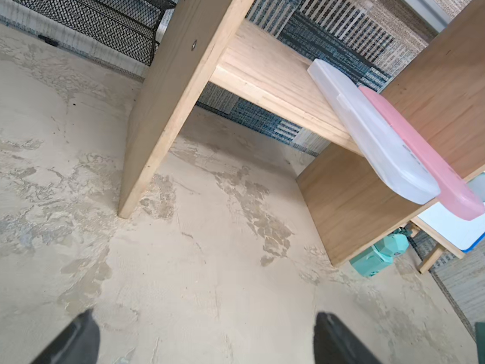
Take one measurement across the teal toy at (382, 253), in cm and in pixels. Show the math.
True size: about 10.1 cm
Opposite edges: (357, 271), (406, 237)
Apparent size = sqrt((406 - 357)^2 + (271 - 237)^2) = 60 px
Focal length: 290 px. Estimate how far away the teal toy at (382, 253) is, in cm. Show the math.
Depth = focal length * true size / apparent size = 290 * 10.1 / 60 = 48.8 cm
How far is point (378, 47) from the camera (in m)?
0.639
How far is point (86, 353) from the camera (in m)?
0.086
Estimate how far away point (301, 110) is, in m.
0.275
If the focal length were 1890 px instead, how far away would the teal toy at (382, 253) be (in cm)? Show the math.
Depth = focal length * true size / apparent size = 1890 * 10.1 / 60 = 318.1 cm
